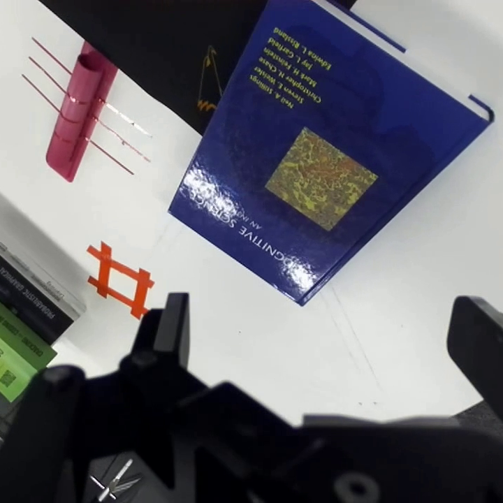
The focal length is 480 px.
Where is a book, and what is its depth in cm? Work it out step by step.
Position in the image: (337, 131)
Edge pixels: (226, 89), (399, 210)
Size in the image = √((399 - 226)² + (210 - 89)²) = 211 px
True size ≈ 18.1 cm
Distance = focal length · true size / size in the image = 480 · 18.1 / 211 = 41.2 cm
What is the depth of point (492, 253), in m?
0.43
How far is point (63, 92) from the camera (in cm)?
54.7
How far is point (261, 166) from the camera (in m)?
0.44
